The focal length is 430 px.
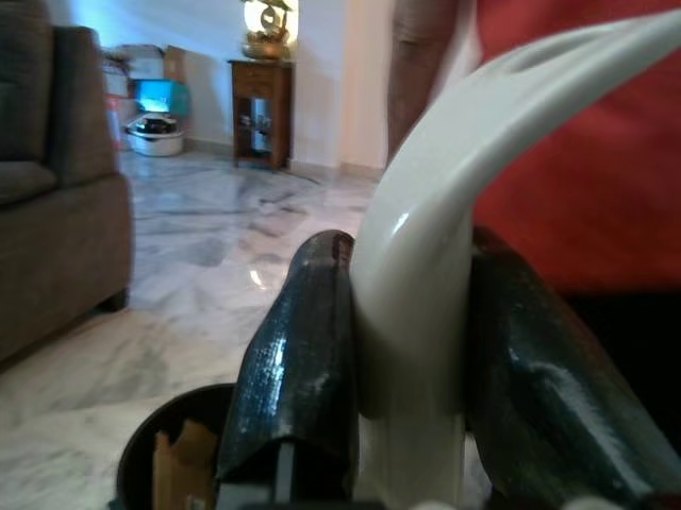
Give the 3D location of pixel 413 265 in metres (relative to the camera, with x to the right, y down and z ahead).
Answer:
(0.010, 0.002, 0.061)

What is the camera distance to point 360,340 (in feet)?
0.229

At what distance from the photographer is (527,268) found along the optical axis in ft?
0.232

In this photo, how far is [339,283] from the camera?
71mm

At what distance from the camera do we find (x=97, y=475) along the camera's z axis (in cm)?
90.4

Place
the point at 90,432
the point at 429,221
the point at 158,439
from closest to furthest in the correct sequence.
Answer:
the point at 429,221, the point at 158,439, the point at 90,432

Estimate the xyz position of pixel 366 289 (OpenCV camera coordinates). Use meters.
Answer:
(0.004, 0.006, 0.066)

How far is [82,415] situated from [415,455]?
1185 millimetres

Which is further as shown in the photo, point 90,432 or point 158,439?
point 90,432

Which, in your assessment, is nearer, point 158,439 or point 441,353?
point 441,353

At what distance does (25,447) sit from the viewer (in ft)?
3.093

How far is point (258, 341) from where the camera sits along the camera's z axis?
0.064 m

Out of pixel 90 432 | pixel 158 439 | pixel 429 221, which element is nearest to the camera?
pixel 429 221

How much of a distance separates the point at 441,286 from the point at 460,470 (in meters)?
0.047

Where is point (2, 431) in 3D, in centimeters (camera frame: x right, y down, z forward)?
(-76.6, 41.7, 97.3)

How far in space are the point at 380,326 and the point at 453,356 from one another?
14mm

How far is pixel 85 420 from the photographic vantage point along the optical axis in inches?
39.71

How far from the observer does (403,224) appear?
60 mm

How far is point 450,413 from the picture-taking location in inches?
2.97
